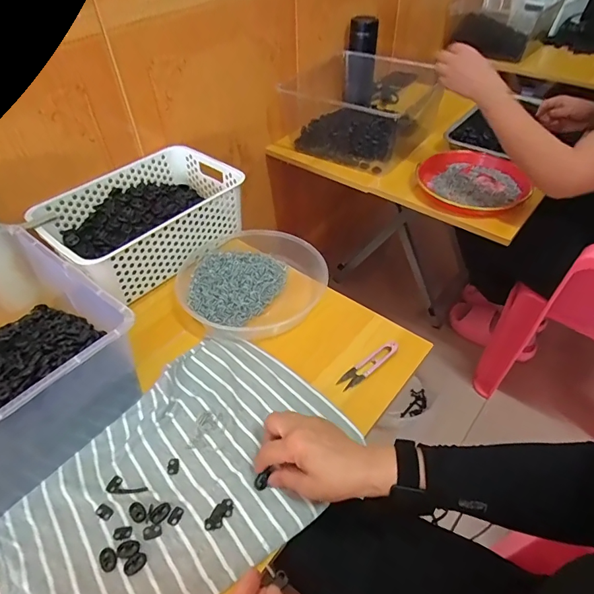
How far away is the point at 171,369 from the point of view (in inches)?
22.21

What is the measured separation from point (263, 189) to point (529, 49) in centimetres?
121.2

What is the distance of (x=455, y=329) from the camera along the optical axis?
1.289m

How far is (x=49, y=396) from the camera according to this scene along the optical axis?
50.3cm

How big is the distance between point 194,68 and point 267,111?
0.780ft

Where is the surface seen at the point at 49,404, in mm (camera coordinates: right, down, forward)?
(-293, 128, 502)

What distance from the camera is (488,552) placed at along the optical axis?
0.515 metres

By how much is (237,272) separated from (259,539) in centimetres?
40.0

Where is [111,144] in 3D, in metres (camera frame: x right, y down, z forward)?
(-0.325, -0.268, 0.743)

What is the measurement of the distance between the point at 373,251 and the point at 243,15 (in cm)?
69.4

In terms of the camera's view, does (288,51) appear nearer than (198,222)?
No

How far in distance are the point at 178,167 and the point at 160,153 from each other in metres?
0.041

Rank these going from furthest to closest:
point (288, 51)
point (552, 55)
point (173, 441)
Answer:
point (552, 55) > point (288, 51) > point (173, 441)

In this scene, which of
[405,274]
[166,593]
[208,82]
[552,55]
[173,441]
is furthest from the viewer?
[552,55]

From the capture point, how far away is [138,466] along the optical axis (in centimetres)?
48.9

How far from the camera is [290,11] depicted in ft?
3.006

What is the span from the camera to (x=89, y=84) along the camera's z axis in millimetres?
665

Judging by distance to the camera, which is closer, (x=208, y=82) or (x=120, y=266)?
(x=120, y=266)

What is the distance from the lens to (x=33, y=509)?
45.9 cm

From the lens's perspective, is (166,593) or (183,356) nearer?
(166,593)

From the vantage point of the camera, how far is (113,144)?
74.5 centimetres

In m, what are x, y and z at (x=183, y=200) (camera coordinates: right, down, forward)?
(-0.212, -0.180, 0.788)

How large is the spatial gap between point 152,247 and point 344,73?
2.560ft
